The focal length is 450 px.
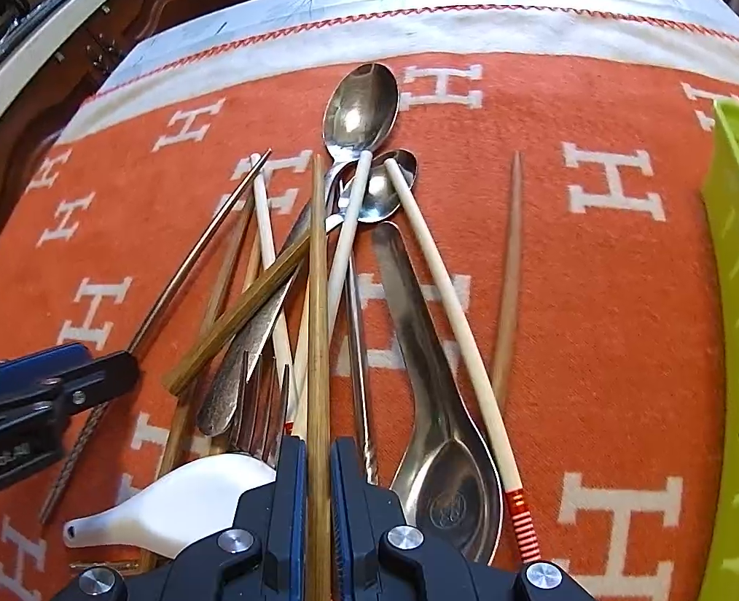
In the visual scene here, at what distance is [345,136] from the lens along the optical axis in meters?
0.207

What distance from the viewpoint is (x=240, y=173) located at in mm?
226

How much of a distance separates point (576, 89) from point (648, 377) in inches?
6.10

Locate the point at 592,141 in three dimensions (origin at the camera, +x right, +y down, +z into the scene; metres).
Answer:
(0.106, -0.075, 0.182)

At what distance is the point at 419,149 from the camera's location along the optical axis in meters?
0.201

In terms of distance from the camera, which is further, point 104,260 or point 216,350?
point 104,260

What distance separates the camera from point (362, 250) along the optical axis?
17.9cm

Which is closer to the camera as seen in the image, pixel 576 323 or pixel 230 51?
pixel 576 323

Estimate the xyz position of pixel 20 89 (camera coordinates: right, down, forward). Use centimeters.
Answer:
(-38.4, -25.7, 35.0)

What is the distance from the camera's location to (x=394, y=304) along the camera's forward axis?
6.34 inches

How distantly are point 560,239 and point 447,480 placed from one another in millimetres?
99

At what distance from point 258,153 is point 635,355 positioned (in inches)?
8.04

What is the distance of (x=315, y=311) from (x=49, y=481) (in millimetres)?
160

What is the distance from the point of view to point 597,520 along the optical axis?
0.367 feet

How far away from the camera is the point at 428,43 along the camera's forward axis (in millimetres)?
248

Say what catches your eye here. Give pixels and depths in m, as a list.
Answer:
- white ceramic spoon (184, 501): 0.125 m
- steel soup spoon (447, 484): 0.124 m
- bamboo chopstick (318, 295): 0.148 m

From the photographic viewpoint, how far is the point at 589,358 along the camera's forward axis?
0.451 ft

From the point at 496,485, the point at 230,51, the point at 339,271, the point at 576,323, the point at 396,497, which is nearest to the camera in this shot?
the point at 396,497
